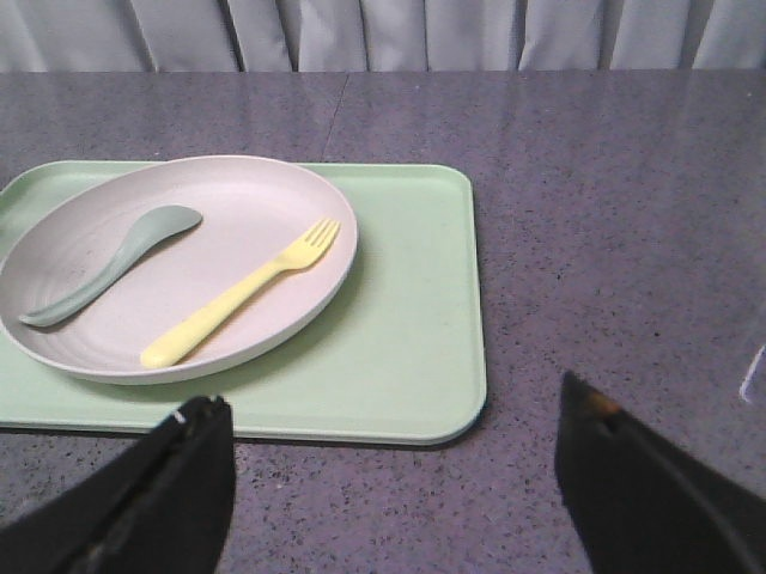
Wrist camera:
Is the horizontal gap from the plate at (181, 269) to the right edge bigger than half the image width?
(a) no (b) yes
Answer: (b) yes
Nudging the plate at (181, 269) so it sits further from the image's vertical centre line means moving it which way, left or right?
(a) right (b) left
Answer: (b) left
